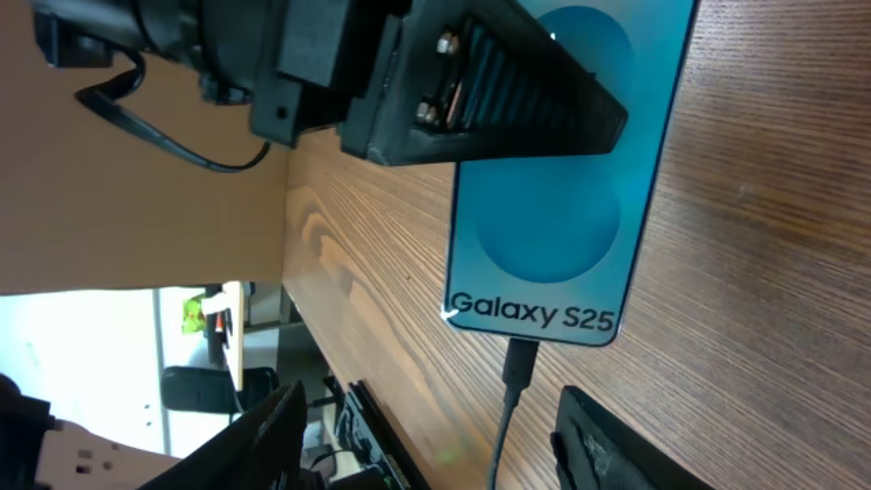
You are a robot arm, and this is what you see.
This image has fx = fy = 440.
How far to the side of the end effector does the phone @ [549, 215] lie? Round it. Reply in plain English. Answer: I'd say 4 centimetres right.
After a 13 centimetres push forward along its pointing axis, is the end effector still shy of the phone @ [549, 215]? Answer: no
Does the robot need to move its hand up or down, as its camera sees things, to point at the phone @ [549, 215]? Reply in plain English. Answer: Up, toward the phone @ [549, 215].
